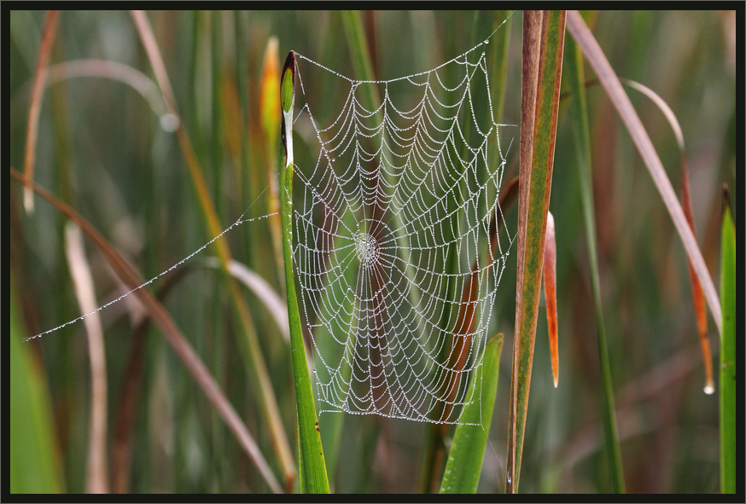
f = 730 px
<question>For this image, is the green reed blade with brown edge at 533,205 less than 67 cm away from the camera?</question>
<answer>Yes</answer>
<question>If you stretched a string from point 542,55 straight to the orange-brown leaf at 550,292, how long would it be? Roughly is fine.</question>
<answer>16 cm</answer>
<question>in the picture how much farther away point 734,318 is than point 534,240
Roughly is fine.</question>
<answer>7 cm</answer>
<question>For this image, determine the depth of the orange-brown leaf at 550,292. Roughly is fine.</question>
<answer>49 cm</answer>
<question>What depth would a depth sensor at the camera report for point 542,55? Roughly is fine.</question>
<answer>43 cm</answer>
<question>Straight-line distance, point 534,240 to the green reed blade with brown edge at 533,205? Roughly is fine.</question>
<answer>2 cm</answer>
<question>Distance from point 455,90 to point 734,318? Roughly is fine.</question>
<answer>31 cm</answer>
